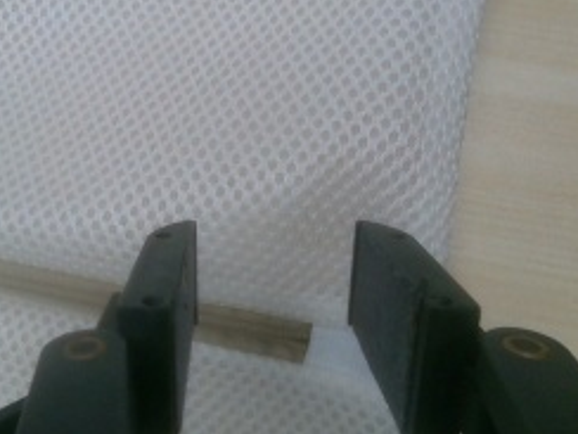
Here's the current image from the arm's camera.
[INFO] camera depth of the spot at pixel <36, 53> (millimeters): 158
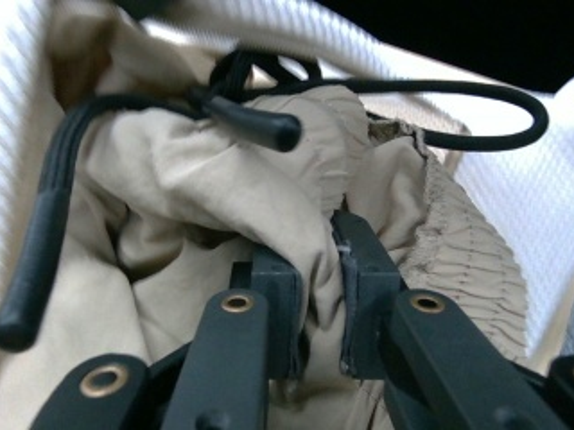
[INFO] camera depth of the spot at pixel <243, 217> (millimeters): 81
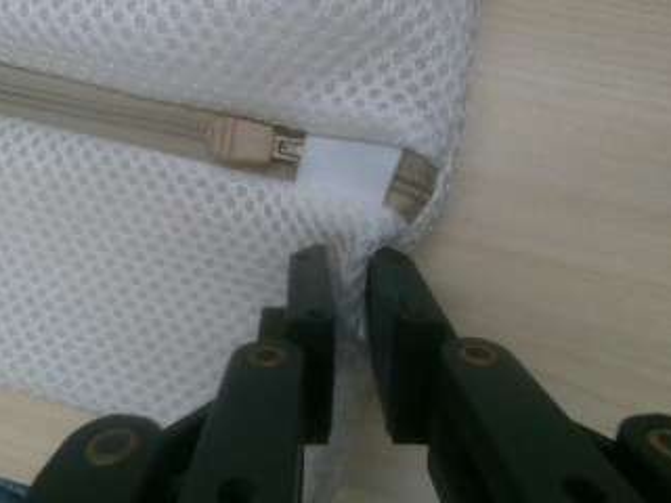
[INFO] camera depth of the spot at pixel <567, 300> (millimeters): 123
